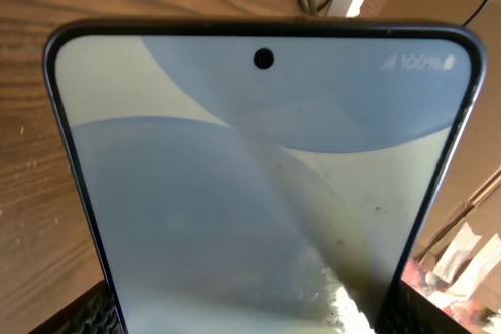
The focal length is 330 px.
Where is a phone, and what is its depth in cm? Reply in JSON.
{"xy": [262, 131], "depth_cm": 6.2}
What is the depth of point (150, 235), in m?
0.07
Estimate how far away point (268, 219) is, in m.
0.07
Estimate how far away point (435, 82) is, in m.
0.06
